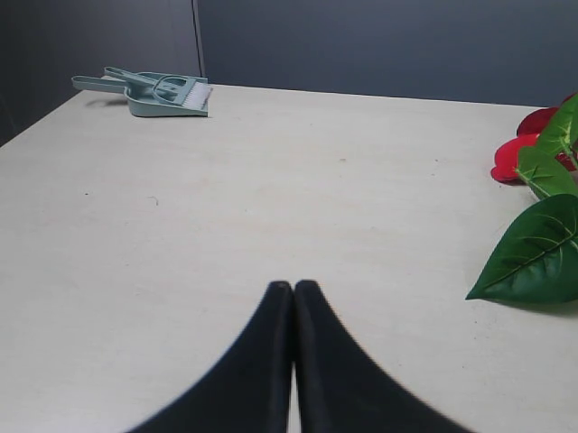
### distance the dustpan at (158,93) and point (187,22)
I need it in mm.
~236 mm

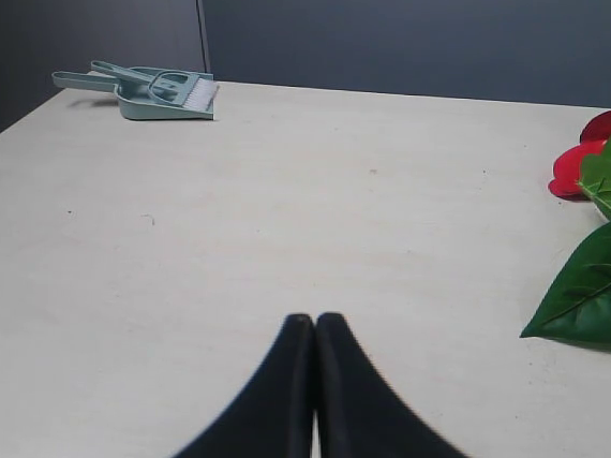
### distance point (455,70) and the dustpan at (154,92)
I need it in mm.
~410 mm

